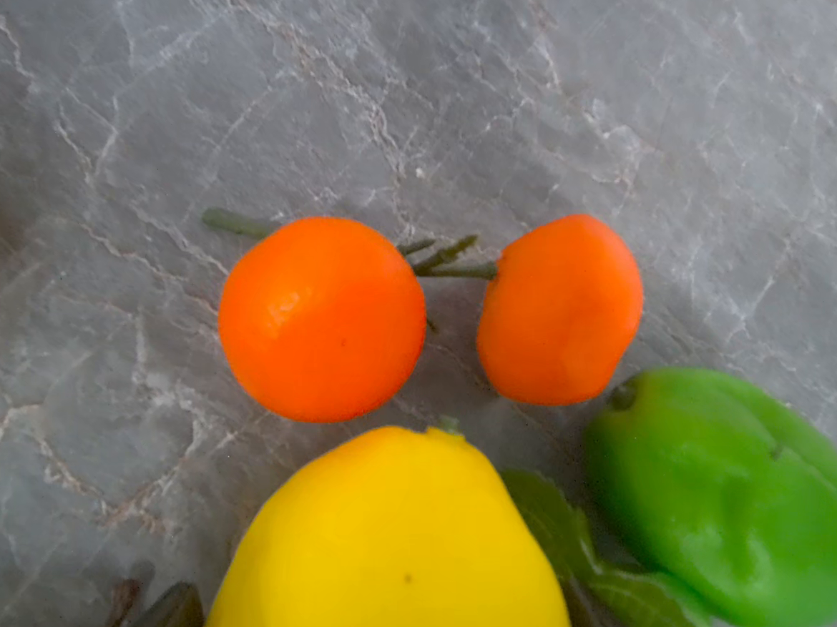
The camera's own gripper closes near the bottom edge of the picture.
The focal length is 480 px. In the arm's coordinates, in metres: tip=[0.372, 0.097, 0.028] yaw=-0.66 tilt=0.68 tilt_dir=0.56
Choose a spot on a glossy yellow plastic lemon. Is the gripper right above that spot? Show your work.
Glossy yellow plastic lemon: at (383, 600)
Going straight down, the gripper lands at: (377, 608)
Offset right in the picture ≈ -0.007 m
Offset up in the picture ≈ 0.011 m
Picture right, in the arm's axes = (cos(yaw), sin(yaw)) = (cos(-0.66), sin(-0.66)) = (0.790, -0.613)
Picture up, in the arm's axes = (-sin(yaw), cos(yaw)) = (0.613, 0.790)
Move = offset right × picture right + offset up × picture up = -0.007 × (0.790, -0.613) + 0.011 × (0.613, 0.790) = (0.001, 0.013) m
New position = tip + move = (0.372, 0.097) + (0.001, 0.013) = (0.373, 0.110) m
Length of the move = √(0.001² + 0.013²) = 0.013 m
Lined up (within 0.02 m)? 0.013 < 0.02, so yes
